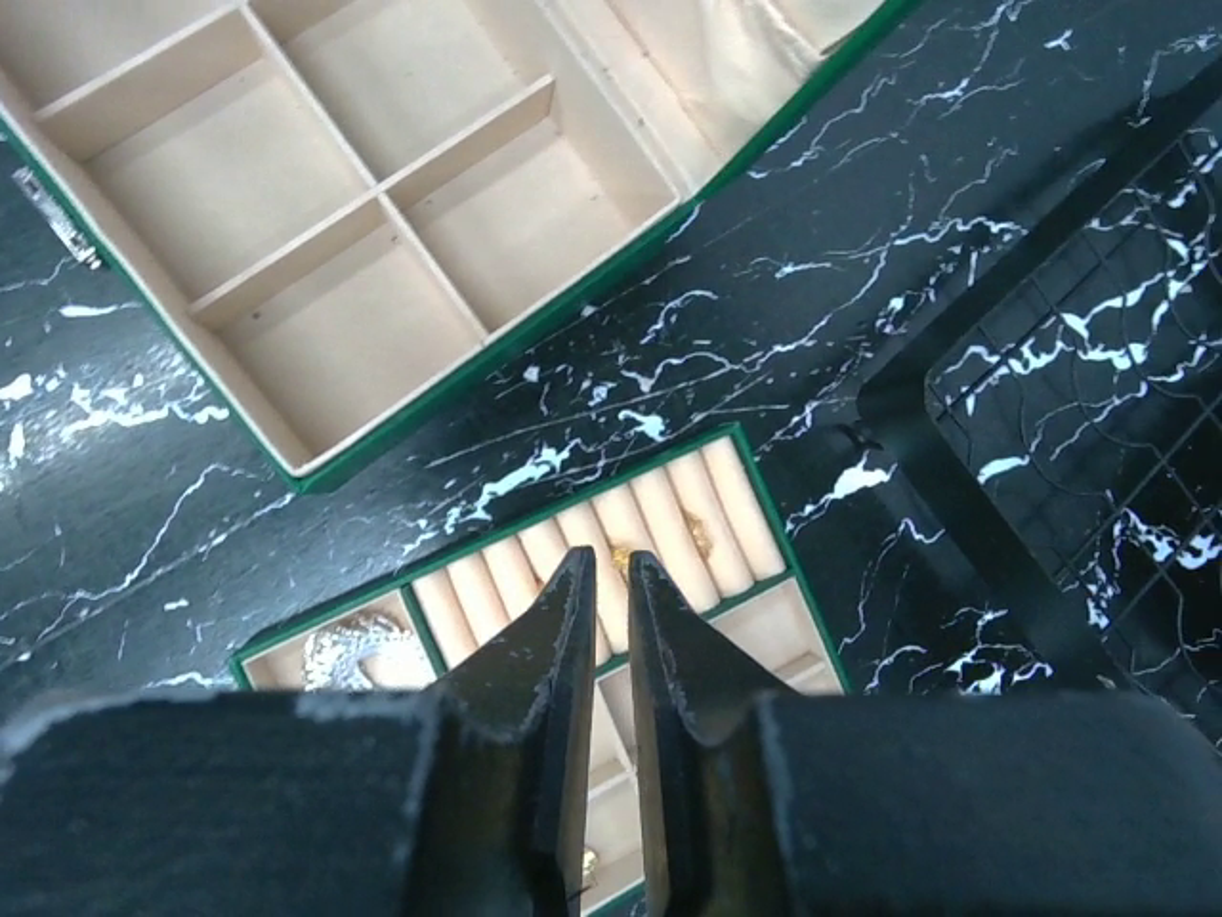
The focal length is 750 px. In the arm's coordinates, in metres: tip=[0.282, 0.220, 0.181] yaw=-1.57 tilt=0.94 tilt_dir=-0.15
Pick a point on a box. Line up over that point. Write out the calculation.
Box: pixel (302, 186)
Going straight down, the gripper lands at: (541, 537)
Offset right in the picture ≈ -0.093 m
Offset up in the picture ≈ 0.140 m
Picture right, in the arm's axes = (cos(yaw), sin(yaw)) = (cos(-1.57), sin(-1.57)) = (0.001, -1.000)
Picture up, in the arm's axes = (-sin(yaw), cos(yaw)) = (1.000, 0.001)
Move = offset right × picture right + offset up × picture up = -0.093 × (0.001, -1.000) + 0.140 × (1.000, 0.001) = (0.140, 0.093) m
New position = tip + move = (0.282, 0.220) + (0.140, 0.093) = (0.422, 0.313) m
Distance to move = √(0.140² + 0.093²) = 0.168 m
Lined up to begin with (within 0.02 m)? 0.168 ≥ 0.02, so no
